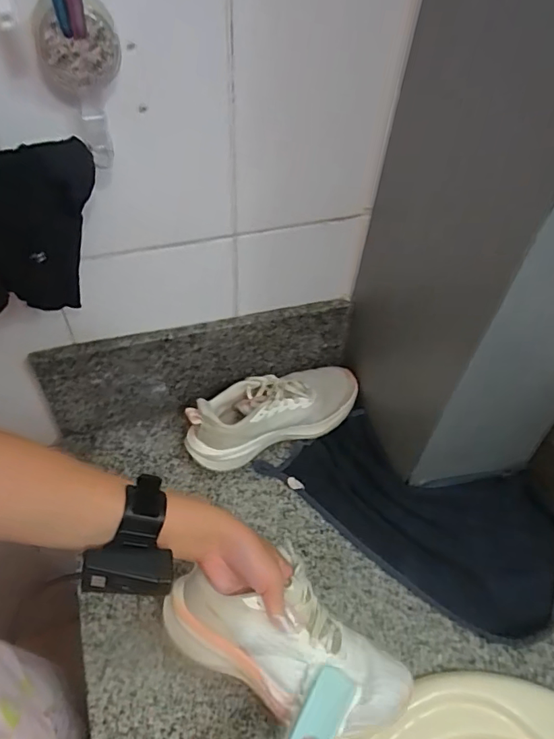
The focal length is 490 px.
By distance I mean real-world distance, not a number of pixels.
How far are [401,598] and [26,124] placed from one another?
589 millimetres

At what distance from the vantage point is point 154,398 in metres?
0.675

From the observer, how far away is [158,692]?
0.471 metres

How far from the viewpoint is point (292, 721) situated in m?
0.403

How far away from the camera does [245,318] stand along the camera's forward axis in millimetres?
627

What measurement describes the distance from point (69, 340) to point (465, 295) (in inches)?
18.86

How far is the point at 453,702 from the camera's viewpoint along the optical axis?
0.476 meters

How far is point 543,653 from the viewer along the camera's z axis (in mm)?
521

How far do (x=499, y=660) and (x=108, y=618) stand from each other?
1.408 ft

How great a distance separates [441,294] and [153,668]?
1.792 ft

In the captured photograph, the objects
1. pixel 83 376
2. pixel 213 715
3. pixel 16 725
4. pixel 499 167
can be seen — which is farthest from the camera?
pixel 83 376

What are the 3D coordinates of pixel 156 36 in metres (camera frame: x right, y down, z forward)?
(-0.115, -0.313, 0.498)

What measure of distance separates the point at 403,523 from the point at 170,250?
42.3 centimetres

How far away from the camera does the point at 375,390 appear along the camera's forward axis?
27.84 inches

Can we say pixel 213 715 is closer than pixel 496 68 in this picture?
No

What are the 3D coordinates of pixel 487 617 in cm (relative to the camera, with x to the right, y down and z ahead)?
(23.4, 27.6, 53.2)

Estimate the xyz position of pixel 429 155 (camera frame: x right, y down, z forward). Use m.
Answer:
(0.151, -0.210, 0.515)

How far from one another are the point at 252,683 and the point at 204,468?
0.896 ft

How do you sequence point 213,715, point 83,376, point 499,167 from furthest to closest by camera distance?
point 83,376 → point 499,167 → point 213,715

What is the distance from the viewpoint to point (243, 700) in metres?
0.472

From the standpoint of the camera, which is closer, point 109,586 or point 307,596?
point 109,586

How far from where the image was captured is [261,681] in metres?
0.431

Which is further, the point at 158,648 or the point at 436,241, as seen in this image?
the point at 436,241
